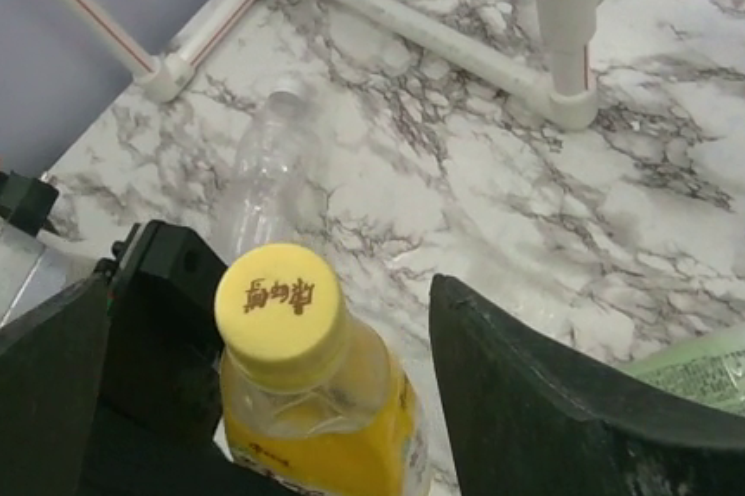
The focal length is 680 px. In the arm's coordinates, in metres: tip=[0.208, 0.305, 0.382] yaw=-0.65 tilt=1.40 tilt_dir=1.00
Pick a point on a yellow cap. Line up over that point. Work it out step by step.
Yellow cap: pixel (280, 311)
Spot straight below the gripper: (276, 301)
Gap right in the picture ≈ 0.001 m
Gap up in the picture ≈ -0.002 m
Picture right, in the arm's axes = (cos(yaw), sin(yaw)) = (cos(-0.65), sin(-0.65)) = (0.796, -0.605)
Picture up, in the arm's axes = (-sin(yaw), cos(yaw)) = (0.605, 0.796)
Move = gap right * picture right + gap up * picture up = 0.001 * (0.796, -0.605) + (-0.002) * (0.605, 0.796) = (0.000, -0.002) m
Target = tip + move = (0.208, 0.305) + (0.000, -0.002) = (0.208, 0.303) m
Distance to move = sqrt(0.000^2 + (-0.002)^2) = 0.002 m
Lined up already (within 0.02 m)? 0.002 < 0.02, so yes
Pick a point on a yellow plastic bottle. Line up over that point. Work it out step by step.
Yellow plastic bottle: pixel (318, 405)
Spot straight below the gripper: (276, 301)
Gap right in the picture ≈ -0.006 m, ignoring height (the point only appears right of the landing spot because of the viewpoint)
Gap up in the picture ≈ -0.014 m
Picture right, in the arm's axes = (cos(yaw), sin(yaw)) = (cos(-0.65), sin(-0.65)) = (0.796, -0.605)
Picture up, in the arm's axes = (-sin(yaw), cos(yaw)) = (0.605, 0.796)
Move = gap right * picture right + gap up * picture up = -0.006 * (0.796, -0.605) + (-0.014) * (0.605, 0.796) = (-0.013, -0.008) m
Target = tip + move = (0.208, 0.305) + (-0.013, -0.008) = (0.195, 0.297) m
Distance to move = sqrt((-0.013)^2 + (-0.008)^2) = 0.015 m
Lined up already (within 0.02 m)? 0.015 < 0.02, so yes
